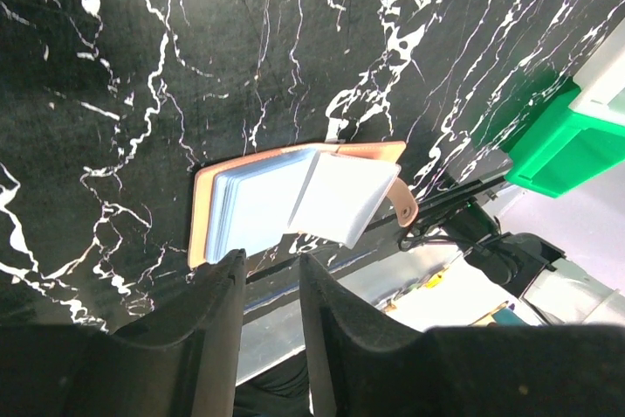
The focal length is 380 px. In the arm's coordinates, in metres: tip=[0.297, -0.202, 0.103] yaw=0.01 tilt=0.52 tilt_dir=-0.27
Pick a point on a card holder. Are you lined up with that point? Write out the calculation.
Card holder: pixel (387, 150)
Where the gripper would land: (190, 122)
Offset right in the picture ≈ 0.130 m
Offset up in the picture ≈ -0.073 m
Picture right, in the arm's axes = (cos(yaw), sin(yaw)) = (cos(0.01), sin(0.01)) = (1.000, 0.010)
Picture up, in the arm's axes = (-sin(yaw), cos(yaw)) = (-0.010, 1.000)
Move = offset right * picture right + offset up * picture up = 0.130 * (1.000, 0.010) + (-0.073) * (-0.010, 1.000) = (0.131, -0.072) m
Goal = tip + move = (0.297, -0.202) + (0.131, -0.072) = (0.428, -0.274) m
Distance to move = sqrt(0.131^2 + (-0.072)^2) = 0.149 m
Lined up (within 0.02 m)? 0.149 >= 0.02, so no
